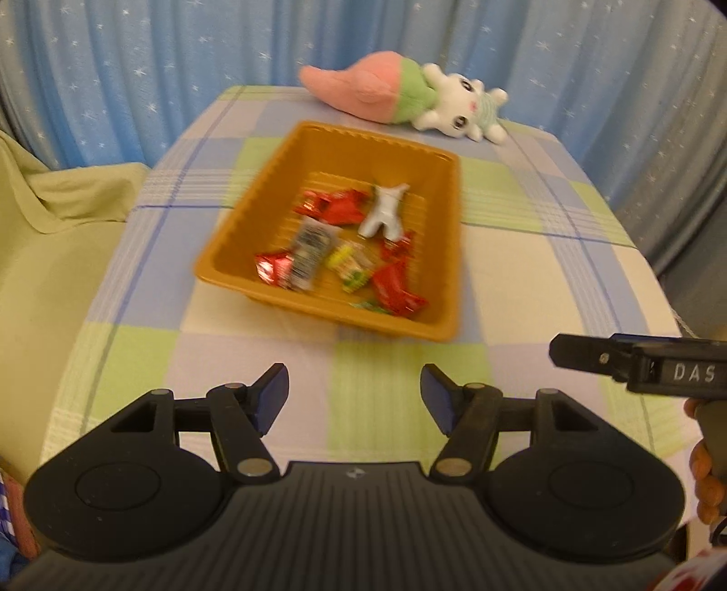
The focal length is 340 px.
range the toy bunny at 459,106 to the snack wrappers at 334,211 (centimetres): 34
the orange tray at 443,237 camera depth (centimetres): 33
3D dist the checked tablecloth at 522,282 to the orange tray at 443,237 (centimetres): 13
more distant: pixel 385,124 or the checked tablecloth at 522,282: pixel 385,124
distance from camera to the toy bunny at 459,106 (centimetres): 51
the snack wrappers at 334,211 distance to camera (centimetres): 37
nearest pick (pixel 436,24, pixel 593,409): pixel 593,409
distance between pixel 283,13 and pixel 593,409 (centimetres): 88
